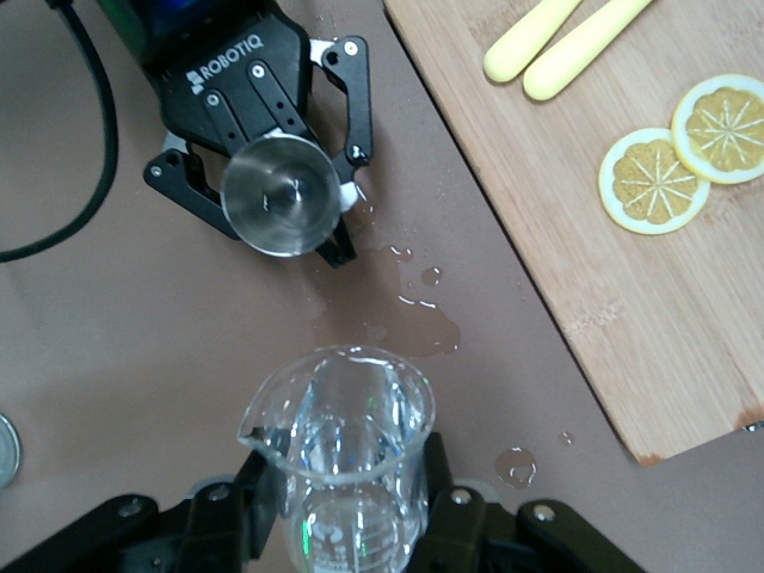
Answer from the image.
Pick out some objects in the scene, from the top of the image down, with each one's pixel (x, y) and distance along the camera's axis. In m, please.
- yellow-green handled utensil: [518, 45], 0.261 m
- yellow-green handled utensil: [562, 62], 0.257 m
- lemon slice: [718, 128], 0.247 m
- lemon slice: [645, 188], 0.258 m
- round silver metal object: [281, 192], 0.171 m
- wooden cutting board: [666, 332], 0.264 m

